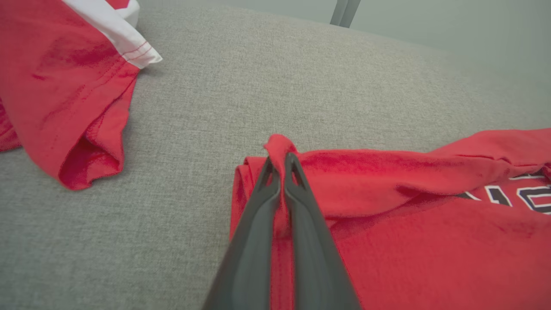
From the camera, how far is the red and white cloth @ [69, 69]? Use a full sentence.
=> The estimated depth of the red and white cloth @ [69, 69] from the camera is 5.2 in.
